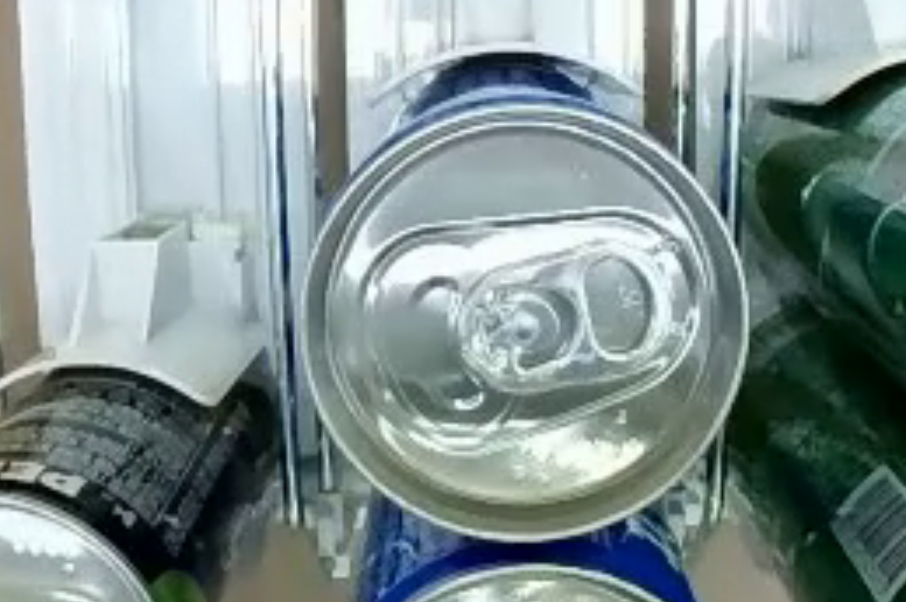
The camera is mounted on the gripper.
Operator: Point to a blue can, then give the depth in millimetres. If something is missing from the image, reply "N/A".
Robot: column 526, row 313, 140 millimeters
